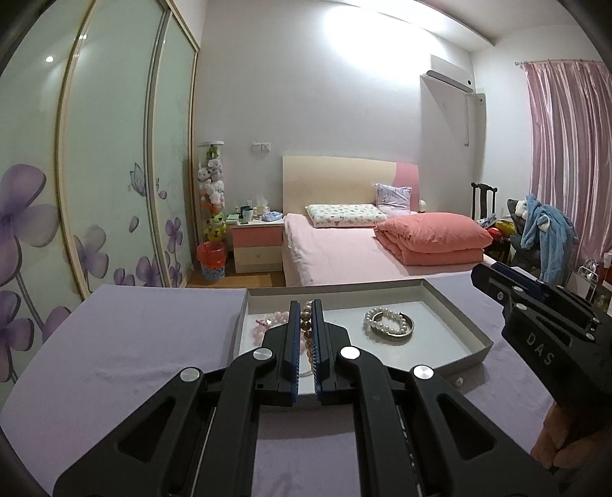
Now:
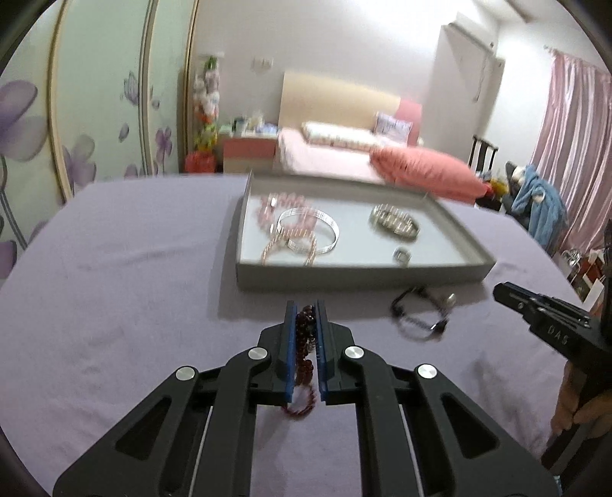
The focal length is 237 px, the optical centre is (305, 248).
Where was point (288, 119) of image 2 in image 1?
[292, 203]
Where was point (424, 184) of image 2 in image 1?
[429, 250]
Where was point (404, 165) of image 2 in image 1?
[408, 236]
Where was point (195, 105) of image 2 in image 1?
[201, 195]
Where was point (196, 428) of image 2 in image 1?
on the gripper
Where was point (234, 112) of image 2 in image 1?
[239, 200]
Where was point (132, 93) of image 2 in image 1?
[139, 184]
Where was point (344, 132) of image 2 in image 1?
[347, 210]
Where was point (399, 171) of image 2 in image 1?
[404, 242]
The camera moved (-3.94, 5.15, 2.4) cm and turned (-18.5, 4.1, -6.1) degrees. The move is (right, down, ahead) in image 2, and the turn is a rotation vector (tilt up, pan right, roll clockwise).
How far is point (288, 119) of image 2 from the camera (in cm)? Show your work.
In image 1: (292, 203)
Lens distortion: too large to triangulate
Estimated depth ≈ 193.1 cm
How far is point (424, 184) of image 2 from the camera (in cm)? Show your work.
In image 1: (429, 250)
Lens distortion: too large to triangulate
Estimated depth ≈ 118.8 cm
